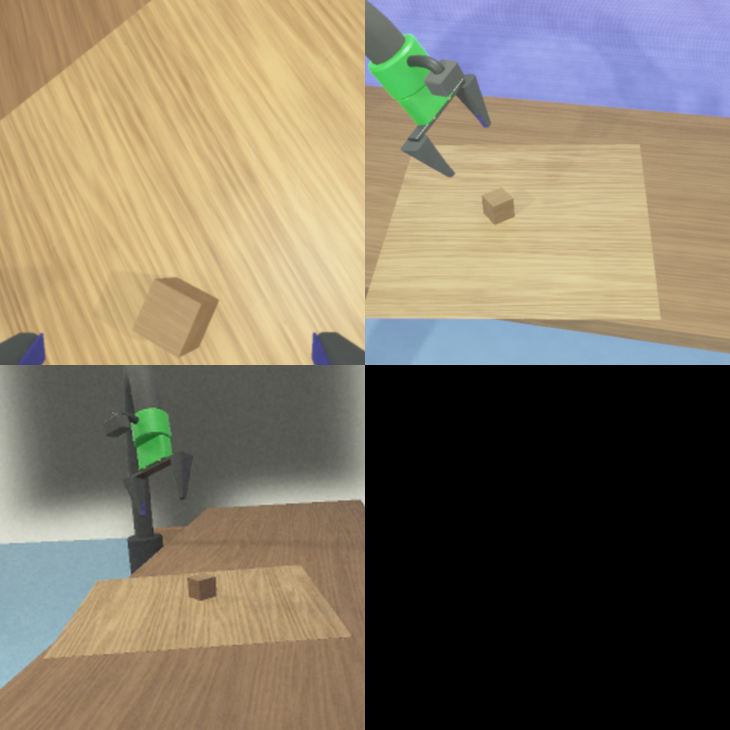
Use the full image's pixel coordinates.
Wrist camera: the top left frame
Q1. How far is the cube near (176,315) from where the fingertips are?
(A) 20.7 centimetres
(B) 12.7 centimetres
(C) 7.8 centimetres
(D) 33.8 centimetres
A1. B

